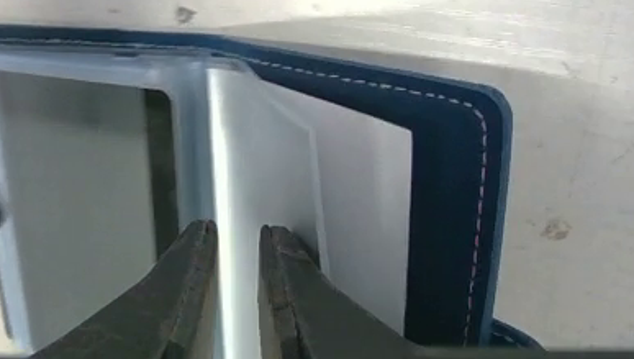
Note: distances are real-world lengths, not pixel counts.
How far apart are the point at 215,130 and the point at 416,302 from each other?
0.059m

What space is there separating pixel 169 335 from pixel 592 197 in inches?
3.72

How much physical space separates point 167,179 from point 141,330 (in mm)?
87

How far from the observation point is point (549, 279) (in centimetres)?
15.5

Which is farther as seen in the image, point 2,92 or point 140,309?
point 2,92

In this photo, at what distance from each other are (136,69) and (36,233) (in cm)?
6.3

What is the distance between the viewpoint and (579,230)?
0.148 m

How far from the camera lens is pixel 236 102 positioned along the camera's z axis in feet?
0.518

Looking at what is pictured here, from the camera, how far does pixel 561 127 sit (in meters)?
0.142

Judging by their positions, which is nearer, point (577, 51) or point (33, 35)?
point (577, 51)

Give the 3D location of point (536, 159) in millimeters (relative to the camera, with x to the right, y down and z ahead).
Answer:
(43, -4, 146)

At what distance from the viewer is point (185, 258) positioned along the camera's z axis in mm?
116

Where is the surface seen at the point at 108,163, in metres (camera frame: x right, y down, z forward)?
(-0.052, -0.004, 0.174)

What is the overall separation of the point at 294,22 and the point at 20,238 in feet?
0.335

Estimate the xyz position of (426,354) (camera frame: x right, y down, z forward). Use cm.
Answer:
(0.5, 0.9, 3.6)

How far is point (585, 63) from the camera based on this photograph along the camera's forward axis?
0.448ft

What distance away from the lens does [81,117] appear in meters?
0.173

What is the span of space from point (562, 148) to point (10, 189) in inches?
5.55

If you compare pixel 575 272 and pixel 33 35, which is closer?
pixel 575 272

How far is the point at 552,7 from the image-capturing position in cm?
13.5

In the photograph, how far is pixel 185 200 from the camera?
16.9 centimetres

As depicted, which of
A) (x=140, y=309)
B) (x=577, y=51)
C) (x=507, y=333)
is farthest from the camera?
(x=507, y=333)

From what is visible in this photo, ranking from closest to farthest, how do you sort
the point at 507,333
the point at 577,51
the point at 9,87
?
the point at 577,51 < the point at 507,333 < the point at 9,87
